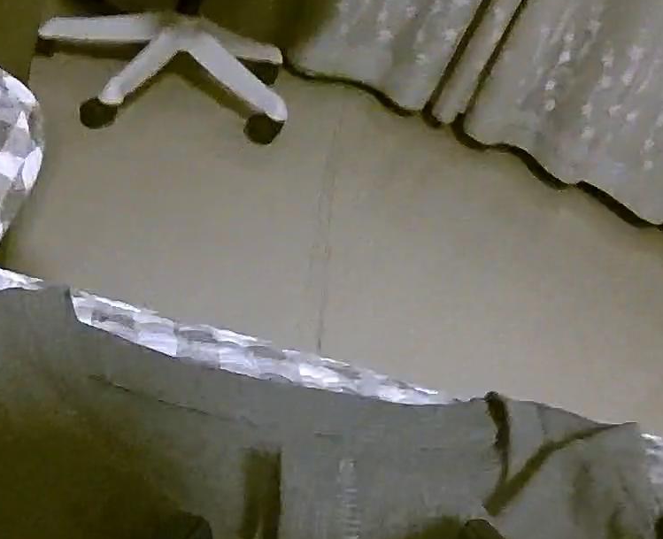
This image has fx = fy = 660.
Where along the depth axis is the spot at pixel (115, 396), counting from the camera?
196 mm.
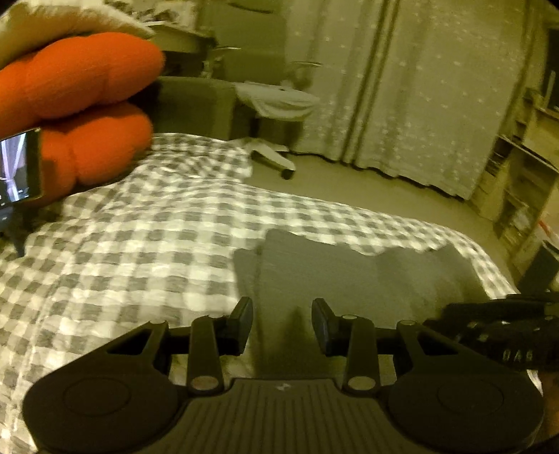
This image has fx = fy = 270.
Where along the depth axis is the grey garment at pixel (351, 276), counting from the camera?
232 mm.
